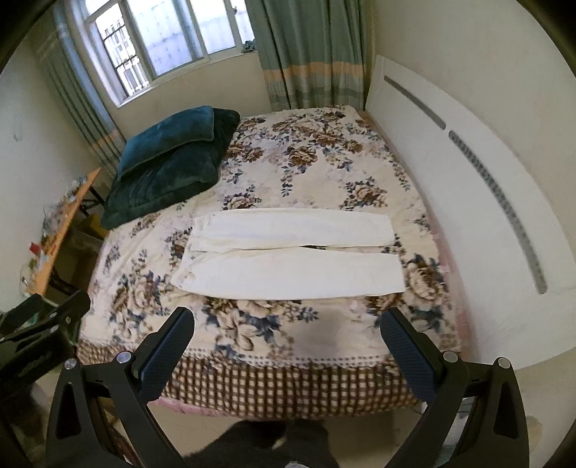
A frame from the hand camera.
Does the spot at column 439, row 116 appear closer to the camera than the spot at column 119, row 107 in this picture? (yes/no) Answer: yes
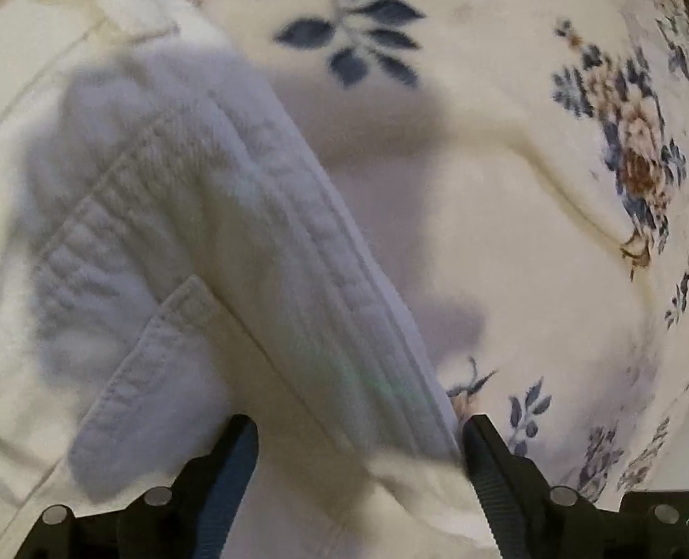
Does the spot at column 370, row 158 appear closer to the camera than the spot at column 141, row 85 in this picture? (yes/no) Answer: no
